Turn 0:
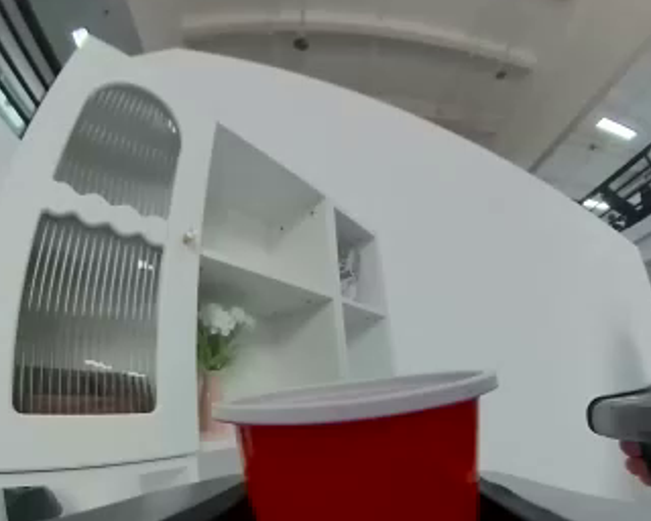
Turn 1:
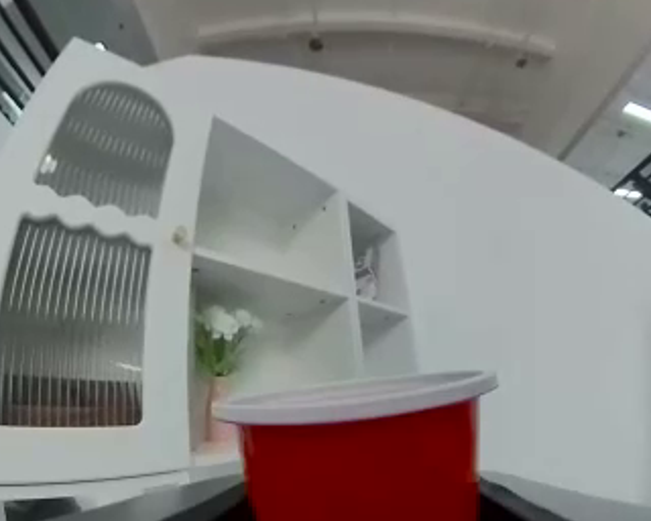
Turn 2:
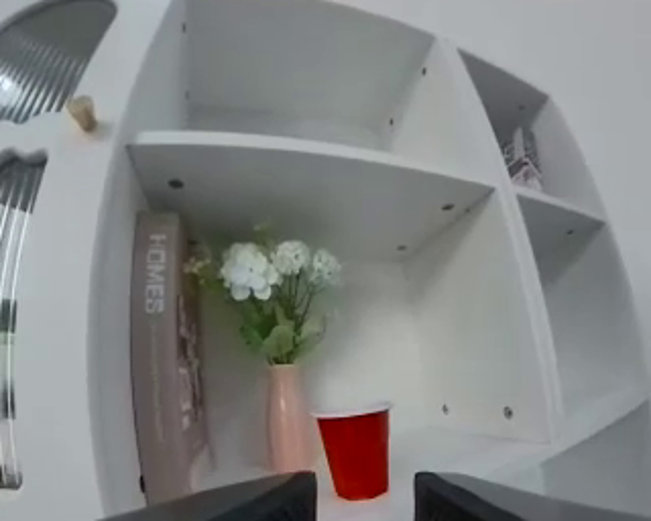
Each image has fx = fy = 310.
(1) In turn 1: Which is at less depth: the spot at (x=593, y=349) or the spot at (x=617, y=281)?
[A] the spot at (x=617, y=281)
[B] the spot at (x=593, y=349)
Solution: B
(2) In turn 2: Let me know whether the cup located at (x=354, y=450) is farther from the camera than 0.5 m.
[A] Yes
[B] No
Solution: B
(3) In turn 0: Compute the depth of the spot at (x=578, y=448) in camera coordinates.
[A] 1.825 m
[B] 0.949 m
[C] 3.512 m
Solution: B
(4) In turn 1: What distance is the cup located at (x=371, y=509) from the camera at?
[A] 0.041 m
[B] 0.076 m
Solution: A
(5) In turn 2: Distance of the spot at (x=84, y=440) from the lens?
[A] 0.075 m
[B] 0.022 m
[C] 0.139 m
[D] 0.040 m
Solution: C
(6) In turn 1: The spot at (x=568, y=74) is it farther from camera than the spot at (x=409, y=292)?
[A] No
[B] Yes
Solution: B
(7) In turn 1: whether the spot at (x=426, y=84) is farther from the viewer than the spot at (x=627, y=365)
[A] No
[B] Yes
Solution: B
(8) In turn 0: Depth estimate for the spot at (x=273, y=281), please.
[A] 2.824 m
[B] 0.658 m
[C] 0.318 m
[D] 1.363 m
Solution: B
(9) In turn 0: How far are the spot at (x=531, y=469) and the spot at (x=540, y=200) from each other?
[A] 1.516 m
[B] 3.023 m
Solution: A
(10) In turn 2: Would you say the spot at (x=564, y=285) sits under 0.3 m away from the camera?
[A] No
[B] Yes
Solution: A
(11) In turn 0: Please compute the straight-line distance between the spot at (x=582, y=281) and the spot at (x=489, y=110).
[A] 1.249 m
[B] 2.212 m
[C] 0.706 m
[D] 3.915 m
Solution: D
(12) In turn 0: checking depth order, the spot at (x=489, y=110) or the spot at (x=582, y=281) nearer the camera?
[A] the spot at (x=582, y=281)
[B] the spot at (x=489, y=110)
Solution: A
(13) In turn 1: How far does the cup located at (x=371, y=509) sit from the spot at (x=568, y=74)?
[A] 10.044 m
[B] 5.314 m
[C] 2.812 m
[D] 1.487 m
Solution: B
